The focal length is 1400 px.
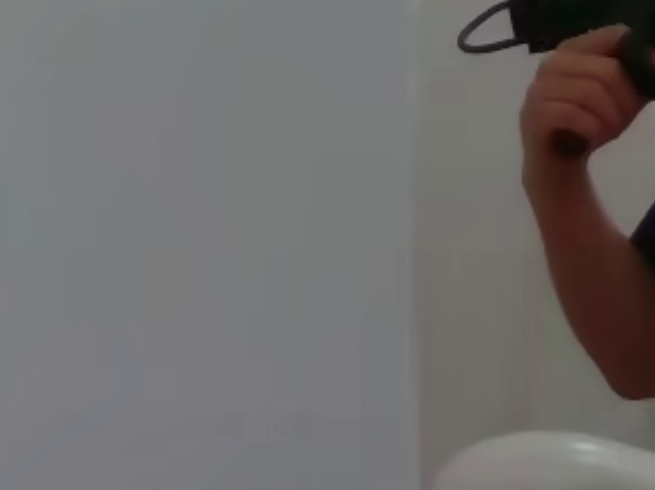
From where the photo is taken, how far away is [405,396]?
76.2cm

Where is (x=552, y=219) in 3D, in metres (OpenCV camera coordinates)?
(0.150, -0.017, 0.949)

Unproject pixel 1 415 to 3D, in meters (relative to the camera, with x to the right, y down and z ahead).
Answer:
(-0.183, 0.096, 0.778)

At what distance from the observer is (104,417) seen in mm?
773

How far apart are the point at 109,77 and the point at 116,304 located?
0.430ft

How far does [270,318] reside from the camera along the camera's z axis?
77.1 centimetres

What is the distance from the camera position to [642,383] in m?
0.997

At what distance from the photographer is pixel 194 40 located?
791 mm

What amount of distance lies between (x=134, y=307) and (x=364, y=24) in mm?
204

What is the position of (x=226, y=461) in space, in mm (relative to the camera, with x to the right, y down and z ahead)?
(-55, 118, 765)

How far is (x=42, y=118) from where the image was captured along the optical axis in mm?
795

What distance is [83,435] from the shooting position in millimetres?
773

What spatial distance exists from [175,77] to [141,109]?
27 mm

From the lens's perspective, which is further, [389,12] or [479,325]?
[479,325]

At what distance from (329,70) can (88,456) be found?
254mm

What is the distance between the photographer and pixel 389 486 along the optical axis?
2.485 ft

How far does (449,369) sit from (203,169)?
51.2cm

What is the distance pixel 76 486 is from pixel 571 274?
1.242 feet

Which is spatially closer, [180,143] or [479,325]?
[180,143]

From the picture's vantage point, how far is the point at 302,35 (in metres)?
0.785
